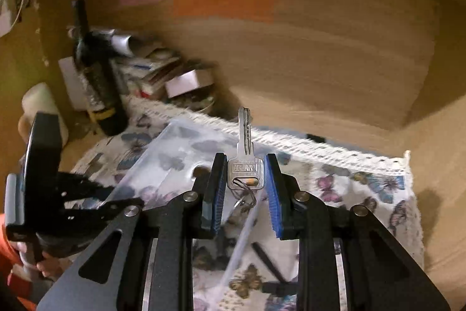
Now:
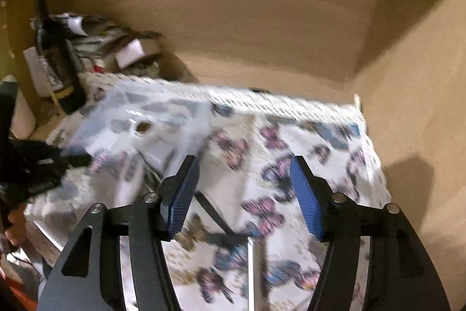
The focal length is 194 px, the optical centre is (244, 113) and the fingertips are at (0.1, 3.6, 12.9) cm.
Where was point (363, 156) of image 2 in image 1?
[405, 209]
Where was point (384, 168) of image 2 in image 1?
[423, 223]
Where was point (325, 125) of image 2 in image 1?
[375, 176]
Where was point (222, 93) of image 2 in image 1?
[278, 136]
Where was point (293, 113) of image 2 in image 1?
[347, 163]
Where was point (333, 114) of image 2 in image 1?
[382, 166]
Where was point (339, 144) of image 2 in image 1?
[385, 196]
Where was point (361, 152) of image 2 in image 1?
[403, 206]
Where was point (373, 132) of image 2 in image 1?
[418, 188]
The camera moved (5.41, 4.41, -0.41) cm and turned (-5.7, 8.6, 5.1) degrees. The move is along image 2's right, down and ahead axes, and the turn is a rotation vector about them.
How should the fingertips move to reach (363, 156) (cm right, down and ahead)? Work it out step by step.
Match in image 1: (405, 209)
Lens distortion: too large to triangulate
Estimated depth ≈ 27.0 cm
Right of the camera ≈ 19.5 cm
Down from the camera ≈ 7.0 cm
From the fingertips = (right, down, depth) − fingertips = (19.5, 7.0, 27.0) − (0.1, 3.6, 12.9) = (19.4, 3.4, 14.1) cm
Between the fingers? no
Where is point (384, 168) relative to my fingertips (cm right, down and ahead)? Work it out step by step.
Match in image 1: (423, 223)
Lens distortion: too large to triangulate
Estimated depth ≈ 21.4 cm
Right of the camera ≈ 20.0 cm
Down from the camera ≈ 7.9 cm
From the fingertips = (right, down, depth) − fingertips = (20.0, 7.9, 21.4) − (0.1, 3.6, 12.9) = (19.9, 4.3, 8.5) cm
Between the fingers? no
